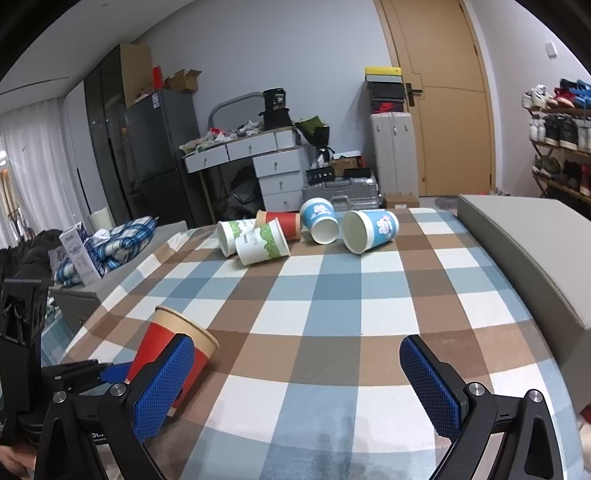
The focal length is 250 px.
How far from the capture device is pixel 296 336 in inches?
9.62

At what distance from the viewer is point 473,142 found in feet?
5.19

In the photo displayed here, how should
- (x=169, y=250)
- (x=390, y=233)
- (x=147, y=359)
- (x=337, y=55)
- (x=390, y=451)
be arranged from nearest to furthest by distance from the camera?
1. (x=390, y=451)
2. (x=147, y=359)
3. (x=390, y=233)
4. (x=169, y=250)
5. (x=337, y=55)

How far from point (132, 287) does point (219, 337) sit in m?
0.29

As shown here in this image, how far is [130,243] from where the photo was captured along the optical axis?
426 millimetres

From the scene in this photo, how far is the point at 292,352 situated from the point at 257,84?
86.36 inches

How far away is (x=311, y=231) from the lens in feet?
1.42

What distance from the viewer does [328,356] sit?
0.21m

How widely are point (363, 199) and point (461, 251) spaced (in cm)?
110.9

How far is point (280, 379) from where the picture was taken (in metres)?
0.20

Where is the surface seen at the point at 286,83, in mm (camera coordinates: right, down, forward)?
(-82, -1329, 1772)

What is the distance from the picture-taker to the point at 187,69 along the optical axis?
183.3 centimetres

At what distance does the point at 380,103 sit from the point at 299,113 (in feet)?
2.34

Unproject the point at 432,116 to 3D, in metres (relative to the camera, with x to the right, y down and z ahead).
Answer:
(1.107, -1.047, 1.615)

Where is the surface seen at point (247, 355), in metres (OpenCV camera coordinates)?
(-0.051, 0.118, 0.230)

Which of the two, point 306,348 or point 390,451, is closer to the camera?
point 390,451

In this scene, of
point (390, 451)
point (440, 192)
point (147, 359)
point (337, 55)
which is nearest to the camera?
point (390, 451)

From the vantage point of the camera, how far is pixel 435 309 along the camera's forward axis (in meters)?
0.24

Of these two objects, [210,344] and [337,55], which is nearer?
[210,344]

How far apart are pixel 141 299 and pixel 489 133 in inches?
97.95

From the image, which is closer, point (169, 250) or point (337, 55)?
point (169, 250)

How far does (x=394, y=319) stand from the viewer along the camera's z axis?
0.24m

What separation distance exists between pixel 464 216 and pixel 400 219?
0.14 meters
